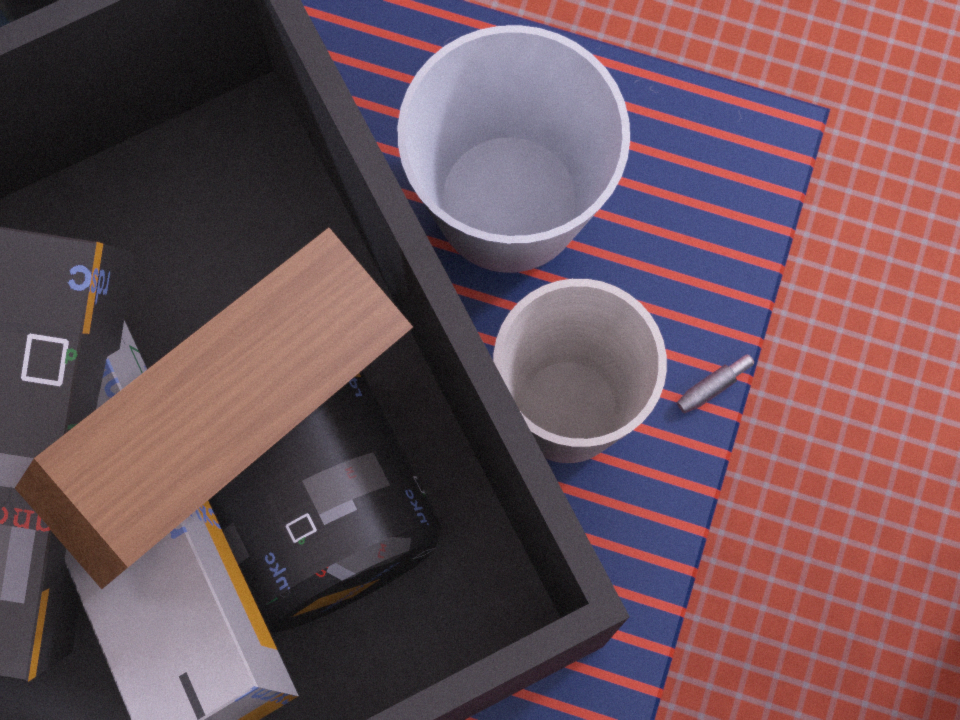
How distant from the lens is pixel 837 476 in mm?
1443

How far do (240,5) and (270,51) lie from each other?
0.04 meters

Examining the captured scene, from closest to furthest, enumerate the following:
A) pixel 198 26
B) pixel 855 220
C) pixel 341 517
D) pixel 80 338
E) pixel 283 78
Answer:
pixel 80 338 → pixel 341 517 → pixel 198 26 → pixel 283 78 → pixel 855 220

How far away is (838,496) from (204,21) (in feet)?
2.88

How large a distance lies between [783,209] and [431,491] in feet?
0.65

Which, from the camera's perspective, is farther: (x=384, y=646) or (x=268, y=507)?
(x=384, y=646)

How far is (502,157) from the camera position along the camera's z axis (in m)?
0.76

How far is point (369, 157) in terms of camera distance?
64.0cm

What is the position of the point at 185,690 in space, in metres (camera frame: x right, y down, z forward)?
(-0.101, 0.113, 0.599)

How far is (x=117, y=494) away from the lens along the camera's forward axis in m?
0.56

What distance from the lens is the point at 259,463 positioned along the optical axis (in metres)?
0.65

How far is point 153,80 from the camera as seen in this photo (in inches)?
28.63

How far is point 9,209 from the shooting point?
75.8cm

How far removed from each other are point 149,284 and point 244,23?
119 mm

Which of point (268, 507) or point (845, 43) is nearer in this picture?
point (268, 507)

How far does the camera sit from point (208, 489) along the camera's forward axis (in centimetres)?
57.6

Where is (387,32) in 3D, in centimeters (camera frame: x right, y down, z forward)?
(-4.1, -14.7, 78.3)
